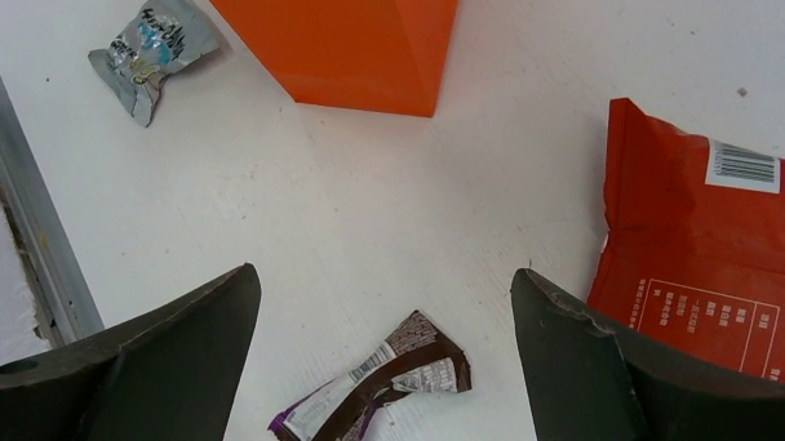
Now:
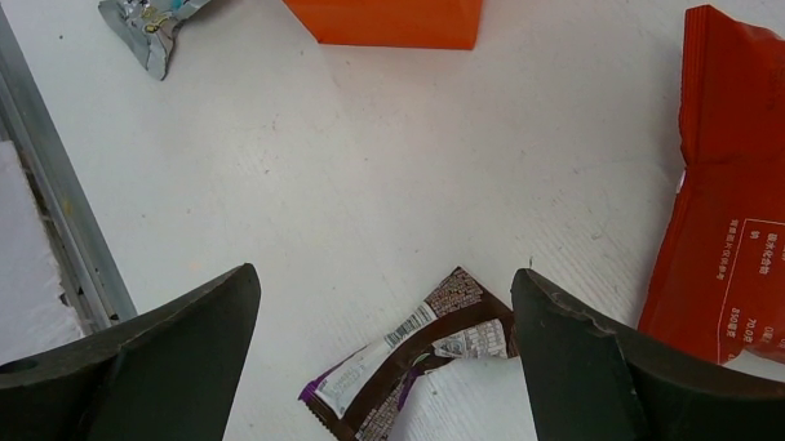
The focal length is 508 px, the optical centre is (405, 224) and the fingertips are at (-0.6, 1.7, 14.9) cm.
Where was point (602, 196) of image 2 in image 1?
[541, 251]
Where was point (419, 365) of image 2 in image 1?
[379, 398]
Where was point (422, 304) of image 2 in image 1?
[383, 344]
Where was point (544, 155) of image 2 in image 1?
[493, 213]
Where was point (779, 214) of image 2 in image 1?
[675, 277]
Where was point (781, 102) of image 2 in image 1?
[678, 186]
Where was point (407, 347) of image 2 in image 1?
[369, 382]
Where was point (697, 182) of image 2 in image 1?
[616, 245]
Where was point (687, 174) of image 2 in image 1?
[609, 237]
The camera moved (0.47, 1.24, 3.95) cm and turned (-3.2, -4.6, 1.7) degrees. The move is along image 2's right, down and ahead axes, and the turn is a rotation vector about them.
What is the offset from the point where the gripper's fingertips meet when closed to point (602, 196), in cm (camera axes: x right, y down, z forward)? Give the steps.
Same point in image 1: (541, 251)
Lens distortion: small
Corrected for the turn = (541, 251) rotated by (3.2, 4.6, -1.7) degrees = (586, 218)
Shift in y = 218 - 196 = 22 px
Pixels from centre = 218 - 224 = -6 px
Depth = (focal length · move down - pixels from centre · move ahead) / shift = (508 · 1.24 - (-6) · 3.95) / 22 = (629.92 - (-23.7)) / 22 = 653.62 / 22 = 29.7 cm
Right of the camera = (x - centre x) · depth / focal length = (602 - 405) · 29.7 / 508 = 11.5 cm
Down from the camera = (y - centre y) · depth / focal length = (196 - 224) · 29.7 / 508 = -1.6 cm
Offset = (right, down, depth) - fingertips = (11.5, -1.6, 29.7) - (-0.6, 1.7, 14.9) = (12.1, -3.3, 14.8) cm
If I closed now, would that point be between the fingertips? no
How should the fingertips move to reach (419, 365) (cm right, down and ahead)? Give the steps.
Same point in image 1: (379, 398)
Lens distortion: small
Corrected for the turn = (379, 398) rotated by (3.2, 4.6, -1.7) degrees = (425, 367)
Shift in x = 425 - 419 = 6 px, too small to triangulate
Depth ≈ 28.4 cm
Right of the camera = (x - centre x) · depth / focal length = (419 - 405) · 28.4 / 508 = 0.8 cm
Down from the camera = (y - centre y) · depth / focal length = (365 - 224) · 28.4 / 508 = 7.9 cm
Offset = (right, down, depth) - fingertips = (0.8, 7.9, 28.4) - (-0.6, 1.7, 14.9) = (1.4, 6.2, 13.5) cm
If I closed now, would that point be between the fingertips? no
